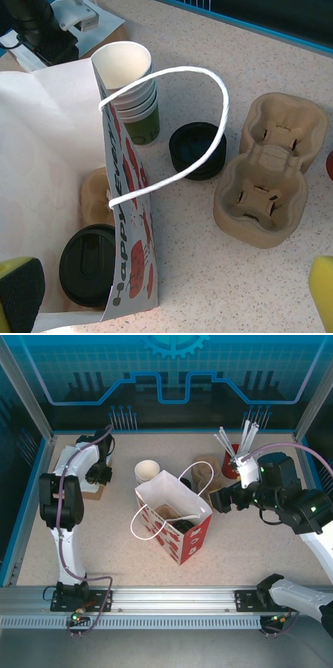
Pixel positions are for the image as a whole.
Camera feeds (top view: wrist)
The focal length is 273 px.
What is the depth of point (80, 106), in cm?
28.6
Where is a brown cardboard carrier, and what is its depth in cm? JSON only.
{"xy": [95, 195], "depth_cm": 42.7}
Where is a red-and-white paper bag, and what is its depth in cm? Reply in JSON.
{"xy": [24, 152], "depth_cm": 30.5}
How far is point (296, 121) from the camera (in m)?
0.403
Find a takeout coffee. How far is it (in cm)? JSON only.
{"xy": [89, 265], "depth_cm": 29.4}
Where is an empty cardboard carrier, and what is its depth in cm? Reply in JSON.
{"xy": [270, 171], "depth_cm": 35.3}
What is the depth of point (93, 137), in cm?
34.5
